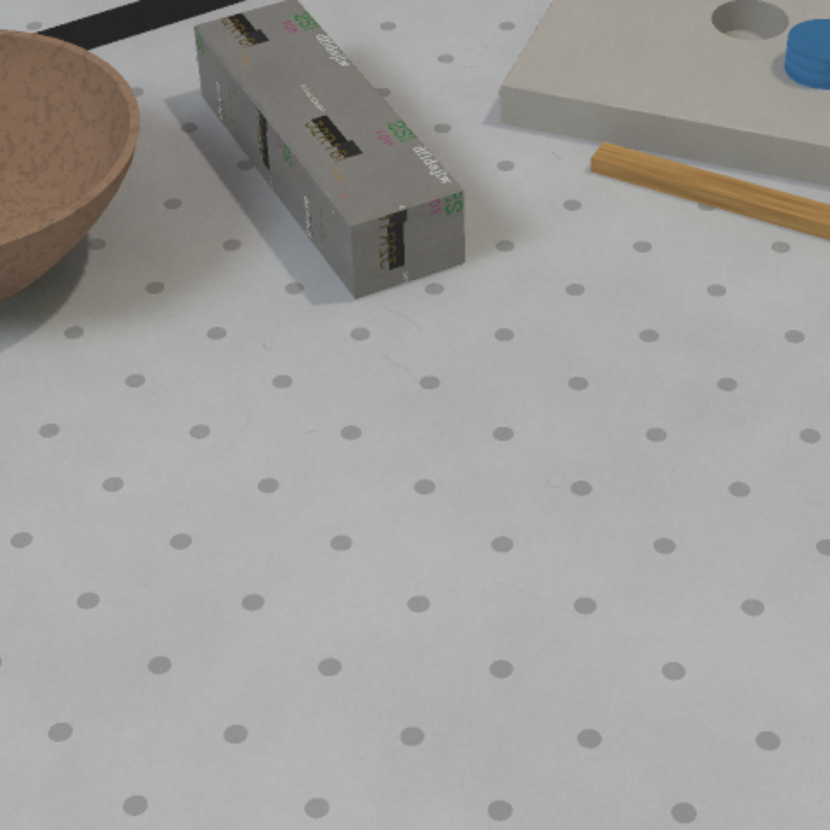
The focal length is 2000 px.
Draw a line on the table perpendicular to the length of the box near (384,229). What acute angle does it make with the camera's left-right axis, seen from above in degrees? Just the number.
25
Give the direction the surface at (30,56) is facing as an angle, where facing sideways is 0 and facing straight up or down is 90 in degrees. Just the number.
22
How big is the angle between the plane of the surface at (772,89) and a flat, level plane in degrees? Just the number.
0
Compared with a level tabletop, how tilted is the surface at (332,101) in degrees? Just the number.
0
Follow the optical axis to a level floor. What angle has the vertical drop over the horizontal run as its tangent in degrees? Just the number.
43
